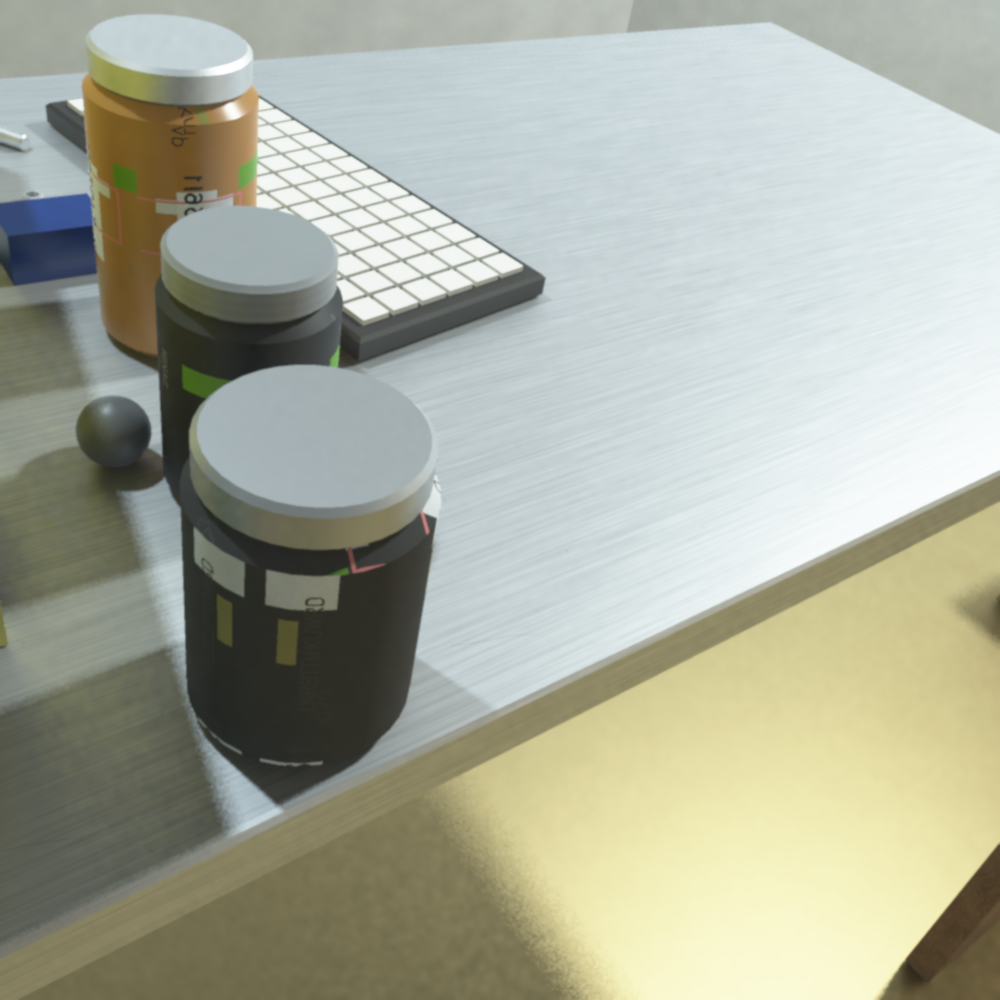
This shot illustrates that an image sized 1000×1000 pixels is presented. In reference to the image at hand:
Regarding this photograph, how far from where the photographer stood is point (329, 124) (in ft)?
2.42

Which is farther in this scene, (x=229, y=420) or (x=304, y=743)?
(x=304, y=743)

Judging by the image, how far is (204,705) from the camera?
13.49 inches

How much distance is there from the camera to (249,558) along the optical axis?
0.954 ft

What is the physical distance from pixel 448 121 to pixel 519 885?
79.6 cm

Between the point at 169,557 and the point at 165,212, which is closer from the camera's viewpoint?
the point at 169,557

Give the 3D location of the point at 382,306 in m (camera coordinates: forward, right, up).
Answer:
(0.545, -0.058, 0.096)

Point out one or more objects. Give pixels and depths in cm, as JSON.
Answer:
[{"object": "block", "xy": [47, 239], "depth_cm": 52.7}]

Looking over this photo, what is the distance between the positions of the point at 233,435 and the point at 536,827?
1024 millimetres

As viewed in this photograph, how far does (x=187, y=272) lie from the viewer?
366mm

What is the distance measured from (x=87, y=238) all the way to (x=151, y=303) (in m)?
0.09

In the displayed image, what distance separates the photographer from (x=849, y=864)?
1.27 m

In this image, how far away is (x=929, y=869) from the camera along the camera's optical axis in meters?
1.28

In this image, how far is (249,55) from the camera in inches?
17.62

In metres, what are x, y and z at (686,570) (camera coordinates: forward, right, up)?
(0.454, 0.077, -0.029)

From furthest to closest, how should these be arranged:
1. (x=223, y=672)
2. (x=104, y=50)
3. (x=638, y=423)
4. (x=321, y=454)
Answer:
1. (x=638, y=423)
2. (x=104, y=50)
3. (x=223, y=672)
4. (x=321, y=454)

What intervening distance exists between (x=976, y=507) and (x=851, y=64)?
2.113 feet

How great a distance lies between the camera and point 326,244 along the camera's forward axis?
39.4 cm
